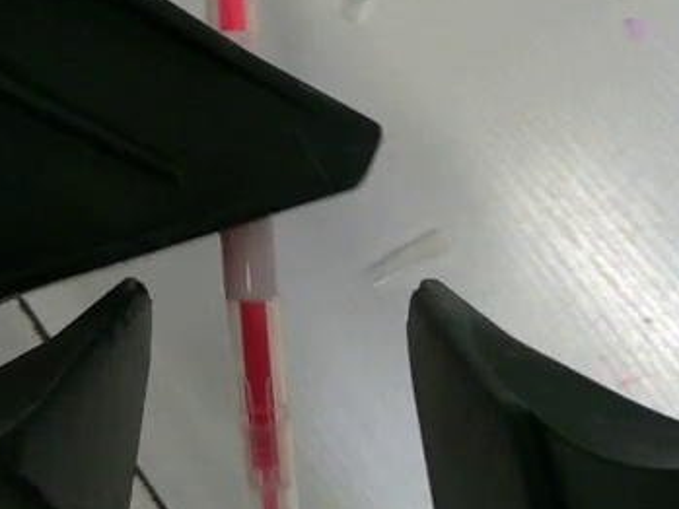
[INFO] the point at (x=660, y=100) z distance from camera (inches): 11.0
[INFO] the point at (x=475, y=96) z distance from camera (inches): 11.4
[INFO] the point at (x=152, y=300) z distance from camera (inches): 12.5
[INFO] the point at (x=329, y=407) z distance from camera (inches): 12.1
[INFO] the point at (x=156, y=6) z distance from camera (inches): 4.5
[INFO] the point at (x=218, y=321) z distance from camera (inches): 12.3
